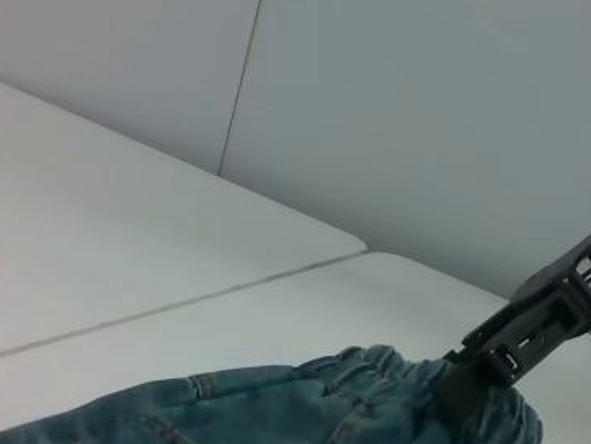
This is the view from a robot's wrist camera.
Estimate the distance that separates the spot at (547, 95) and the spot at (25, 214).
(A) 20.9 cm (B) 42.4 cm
(B) 42.4 cm
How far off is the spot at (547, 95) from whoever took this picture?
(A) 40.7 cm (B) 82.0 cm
(B) 82.0 cm
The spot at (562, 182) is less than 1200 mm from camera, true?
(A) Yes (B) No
(A) Yes
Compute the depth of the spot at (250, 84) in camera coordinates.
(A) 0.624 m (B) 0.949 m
(B) 0.949 m
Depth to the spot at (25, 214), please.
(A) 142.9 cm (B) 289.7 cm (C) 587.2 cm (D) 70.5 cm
(D) 70.5 cm
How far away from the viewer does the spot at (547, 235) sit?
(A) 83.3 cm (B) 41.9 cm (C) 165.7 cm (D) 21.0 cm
(A) 83.3 cm
